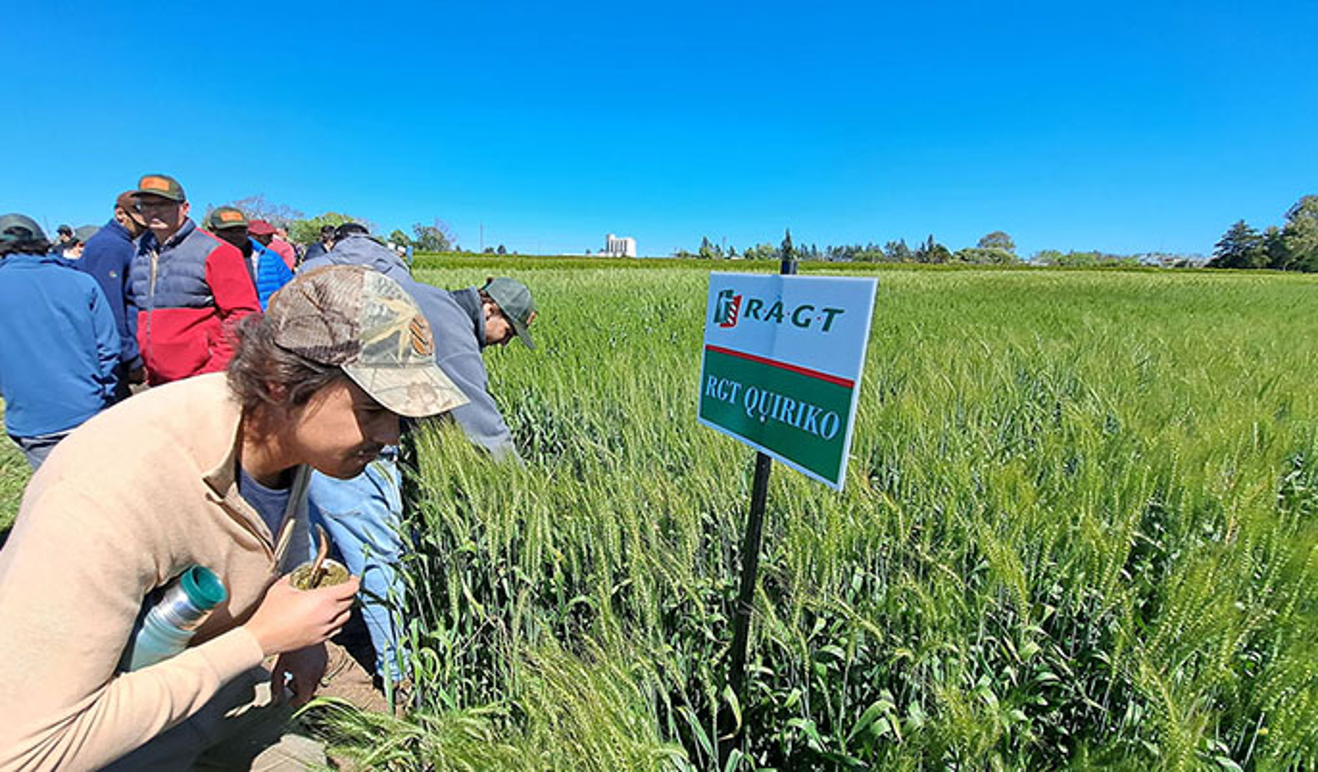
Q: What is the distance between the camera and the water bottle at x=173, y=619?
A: Around 92.7 centimetres.
